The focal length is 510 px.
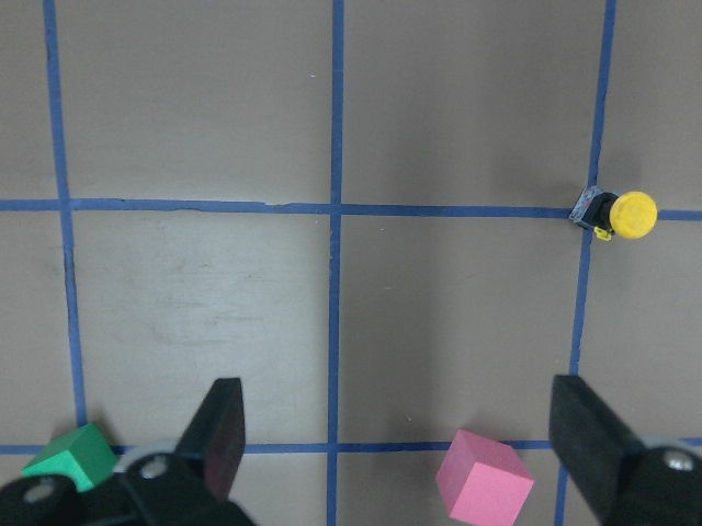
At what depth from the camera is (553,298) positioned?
0.496 m

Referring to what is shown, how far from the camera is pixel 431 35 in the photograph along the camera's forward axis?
446 mm

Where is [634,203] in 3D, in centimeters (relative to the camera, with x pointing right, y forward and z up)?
(21.6, 40.3, 4.6)

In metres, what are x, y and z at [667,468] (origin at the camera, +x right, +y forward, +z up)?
(0.058, 0.096, -0.039)

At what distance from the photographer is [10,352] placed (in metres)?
0.471

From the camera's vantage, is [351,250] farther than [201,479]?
Yes

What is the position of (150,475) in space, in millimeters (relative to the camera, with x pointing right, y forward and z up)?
(-39, 95, -40)

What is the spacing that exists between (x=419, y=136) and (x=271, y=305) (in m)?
0.206

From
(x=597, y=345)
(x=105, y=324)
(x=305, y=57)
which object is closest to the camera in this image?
(x=305, y=57)

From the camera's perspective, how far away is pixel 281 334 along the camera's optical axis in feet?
1.592

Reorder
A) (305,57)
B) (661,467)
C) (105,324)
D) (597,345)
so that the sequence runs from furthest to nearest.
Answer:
(597,345), (105,324), (305,57), (661,467)

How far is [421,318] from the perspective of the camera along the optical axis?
491 millimetres

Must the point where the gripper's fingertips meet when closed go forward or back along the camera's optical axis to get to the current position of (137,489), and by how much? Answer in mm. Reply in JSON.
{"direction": "back", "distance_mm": 67}

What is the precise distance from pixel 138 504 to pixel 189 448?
0.81 inches

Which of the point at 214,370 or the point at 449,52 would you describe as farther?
the point at 214,370

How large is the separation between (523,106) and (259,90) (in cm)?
23.6

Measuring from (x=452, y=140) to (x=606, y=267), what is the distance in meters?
0.195

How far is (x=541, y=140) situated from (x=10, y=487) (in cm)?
46.6

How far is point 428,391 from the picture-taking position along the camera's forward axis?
0.505 m

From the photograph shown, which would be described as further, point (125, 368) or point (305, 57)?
point (125, 368)

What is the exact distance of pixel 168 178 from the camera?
453 mm

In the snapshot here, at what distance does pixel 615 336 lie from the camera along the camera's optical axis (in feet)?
1.664

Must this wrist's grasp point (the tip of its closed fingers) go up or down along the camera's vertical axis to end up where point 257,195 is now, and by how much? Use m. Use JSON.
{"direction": "up", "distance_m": 0.098}

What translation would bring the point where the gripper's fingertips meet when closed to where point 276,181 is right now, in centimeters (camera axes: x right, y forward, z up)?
(-8.6, 30.0, 11.0)

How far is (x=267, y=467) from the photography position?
50.8 cm

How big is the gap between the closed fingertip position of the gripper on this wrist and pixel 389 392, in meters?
0.355

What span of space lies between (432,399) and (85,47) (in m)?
0.444
